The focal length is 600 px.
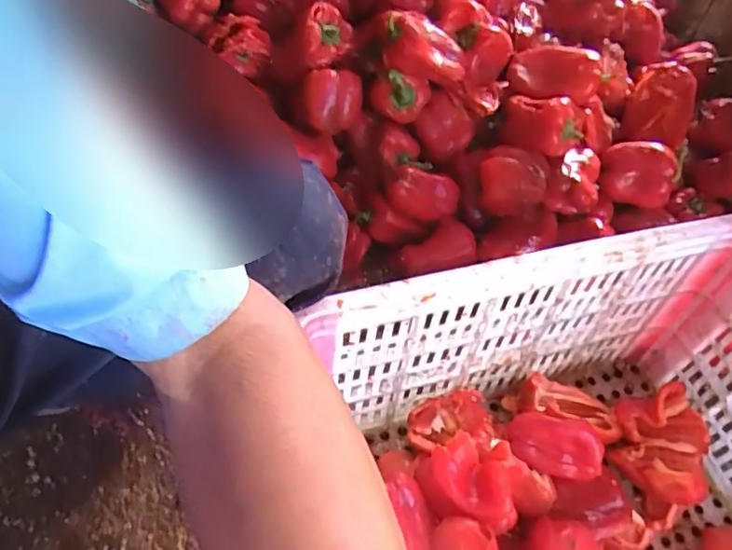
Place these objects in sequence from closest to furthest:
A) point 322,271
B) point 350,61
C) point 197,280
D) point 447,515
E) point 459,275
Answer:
point 197,280, point 322,271, point 459,275, point 447,515, point 350,61

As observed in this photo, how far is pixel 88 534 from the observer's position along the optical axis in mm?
659

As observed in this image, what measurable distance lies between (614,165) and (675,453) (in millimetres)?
441

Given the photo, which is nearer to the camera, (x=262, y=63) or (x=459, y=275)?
(x=459, y=275)

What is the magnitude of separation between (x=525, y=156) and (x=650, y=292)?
0.981 ft

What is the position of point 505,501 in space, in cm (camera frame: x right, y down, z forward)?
(13.4, 21.9, 57.7)

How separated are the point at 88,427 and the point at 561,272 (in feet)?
1.93

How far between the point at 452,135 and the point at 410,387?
1.518 feet

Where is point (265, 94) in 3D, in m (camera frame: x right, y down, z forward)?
(-0.175, -0.315, 1.043)

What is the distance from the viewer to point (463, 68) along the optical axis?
0.95 meters

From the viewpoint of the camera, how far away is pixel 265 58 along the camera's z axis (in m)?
1.03

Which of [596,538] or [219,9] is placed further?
[219,9]

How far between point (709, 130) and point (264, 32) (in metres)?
0.84

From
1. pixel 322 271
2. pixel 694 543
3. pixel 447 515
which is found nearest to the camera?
pixel 322 271

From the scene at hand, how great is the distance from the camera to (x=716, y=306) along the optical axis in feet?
2.21

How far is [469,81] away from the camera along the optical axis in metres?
0.99

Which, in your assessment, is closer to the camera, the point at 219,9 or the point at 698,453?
the point at 698,453

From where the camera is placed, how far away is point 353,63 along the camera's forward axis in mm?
974

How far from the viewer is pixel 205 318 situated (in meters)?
0.22

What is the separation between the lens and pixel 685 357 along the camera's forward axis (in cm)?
73.3

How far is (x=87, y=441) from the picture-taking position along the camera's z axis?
72.9 cm

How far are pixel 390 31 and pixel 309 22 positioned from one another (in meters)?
0.16

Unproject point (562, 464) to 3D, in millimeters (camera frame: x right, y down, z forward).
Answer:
(206, 199, 628)
